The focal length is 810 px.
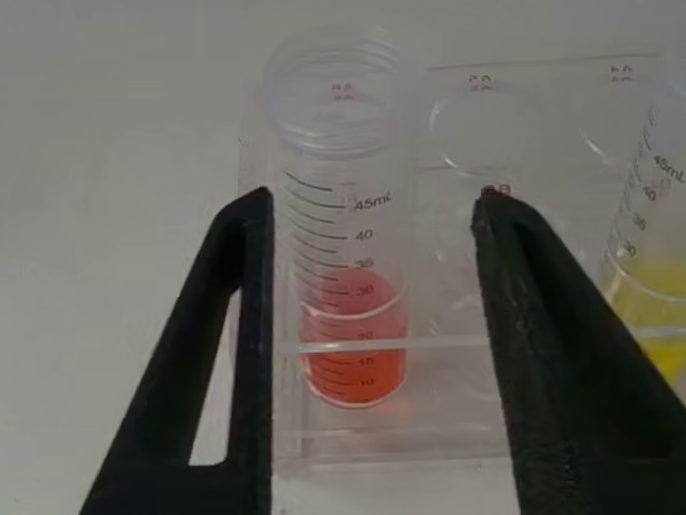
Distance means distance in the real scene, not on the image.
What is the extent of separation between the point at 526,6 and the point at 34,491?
263 millimetres

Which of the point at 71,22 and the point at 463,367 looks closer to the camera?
the point at 463,367

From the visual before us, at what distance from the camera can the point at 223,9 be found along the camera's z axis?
0.348 meters

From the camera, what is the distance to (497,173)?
0.295m

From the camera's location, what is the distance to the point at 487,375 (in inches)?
9.84

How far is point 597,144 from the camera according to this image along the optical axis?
0.300 metres

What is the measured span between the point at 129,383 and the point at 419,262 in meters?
0.103

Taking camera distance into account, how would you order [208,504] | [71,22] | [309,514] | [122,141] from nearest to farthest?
[208,504], [309,514], [122,141], [71,22]

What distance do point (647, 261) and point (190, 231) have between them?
0.160 m

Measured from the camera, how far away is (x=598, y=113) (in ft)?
1.009

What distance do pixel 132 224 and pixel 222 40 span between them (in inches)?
3.78

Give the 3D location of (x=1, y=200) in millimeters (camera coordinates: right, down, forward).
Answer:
(-128, -21, 299)

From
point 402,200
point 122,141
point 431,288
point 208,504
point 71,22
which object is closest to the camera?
point 208,504

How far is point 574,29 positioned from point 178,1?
6.66 inches

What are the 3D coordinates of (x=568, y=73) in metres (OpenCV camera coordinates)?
(0.088, -0.072, 0.319)

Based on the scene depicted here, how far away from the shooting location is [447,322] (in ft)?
0.855

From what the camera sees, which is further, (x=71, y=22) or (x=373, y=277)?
(x=71, y=22)

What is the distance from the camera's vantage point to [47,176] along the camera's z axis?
304 mm

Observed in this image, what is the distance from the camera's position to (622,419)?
8.6 cm

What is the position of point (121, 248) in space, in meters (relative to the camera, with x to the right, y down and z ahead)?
(-0.079, -0.003, 0.286)

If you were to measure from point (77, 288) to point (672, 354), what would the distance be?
18.9 centimetres

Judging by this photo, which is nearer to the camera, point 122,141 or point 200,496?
point 200,496

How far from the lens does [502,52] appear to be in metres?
0.327
